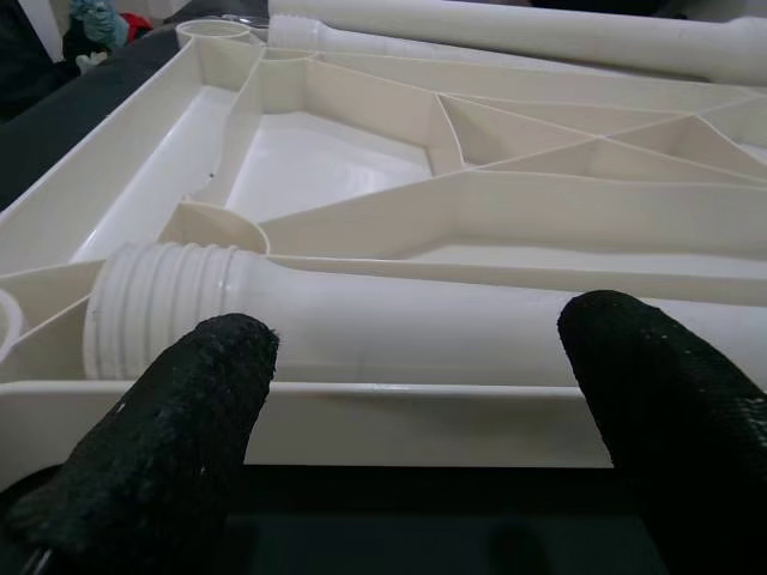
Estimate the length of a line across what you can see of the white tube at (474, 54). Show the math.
True span ~ 24.6 cm
Opposite edges: (268, 30), (593, 68)
Apparent span = sqrt((593 - 268)**2 + (68 - 30)**2) = 327 px
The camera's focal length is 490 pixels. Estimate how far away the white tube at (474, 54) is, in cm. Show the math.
Distance from the camera = focal length * true span / apparent span = 490 * 24.6 / 327 = 36.9 cm
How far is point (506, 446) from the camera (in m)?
0.131
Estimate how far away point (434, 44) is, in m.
0.362
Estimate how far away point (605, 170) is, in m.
0.249
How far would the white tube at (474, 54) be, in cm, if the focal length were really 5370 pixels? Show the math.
Distance from the camera = focal length * true span / apparent span = 5370 * 24.6 / 327 = 404.0 cm
